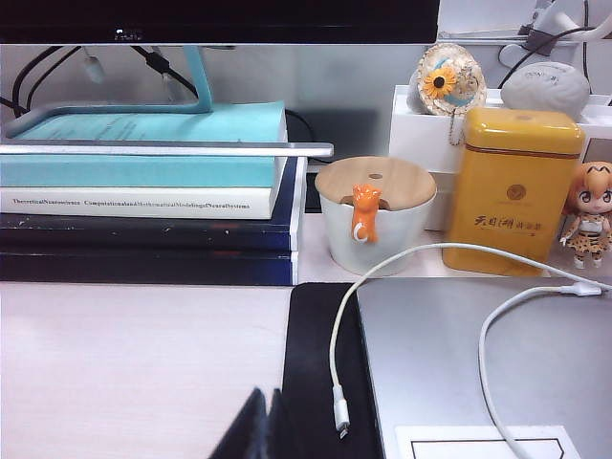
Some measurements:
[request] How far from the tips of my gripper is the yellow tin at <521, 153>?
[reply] Roughly 31.3 cm
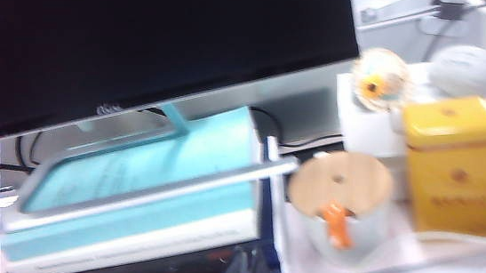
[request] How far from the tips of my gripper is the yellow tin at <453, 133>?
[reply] Roughly 31.2 cm
